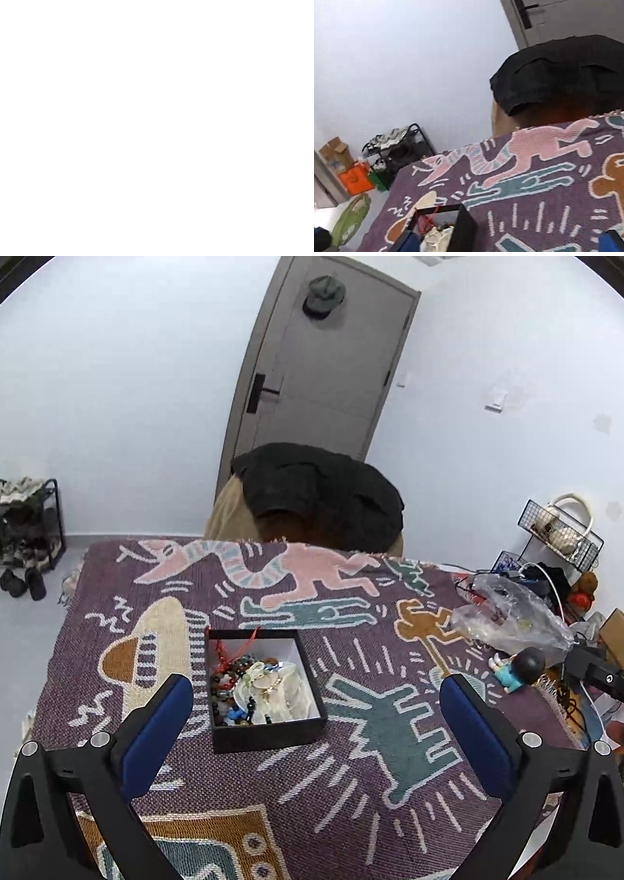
depth from camera for the box seen at [462, 241] -> About 328mm.
How far apart are the box seen at [462, 241] and the point at [528, 200] in real space, point to point? -> Roughly 137mm in a straight line.
Distance, the point at [437, 119] to the point at [564, 155]? -> I get 1667mm.
Which lies at a shorter distance from the camera: the point at [444, 248] or the point at [528, 200]? -> The point at [444, 248].
How far into the scene is the point at [437, 119], counting from the camera? -> It's roughly 2047mm from the lens.
Find the depth of the point at [564, 155]. -> I'd say 448mm.
Give me the depth of the point at [555, 117]. -> It's 715mm away.
